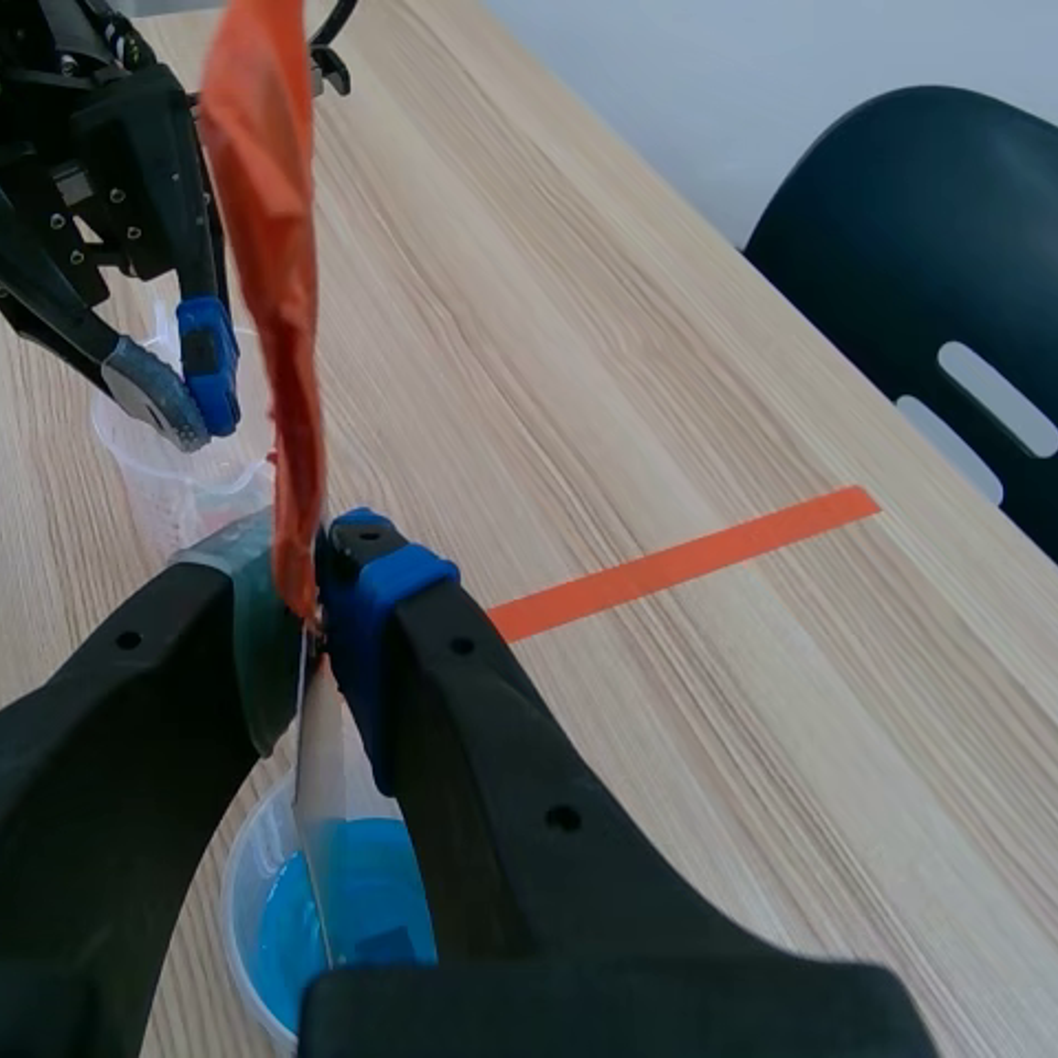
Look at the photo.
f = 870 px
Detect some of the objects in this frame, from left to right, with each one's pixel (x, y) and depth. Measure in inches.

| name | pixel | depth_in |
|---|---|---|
| clear plastic cup | [177, 499] | 17.6 |
| clear plastic cup | [267, 838] | 12.2 |
| orange tape strip | [600, 591] | 16.7 |

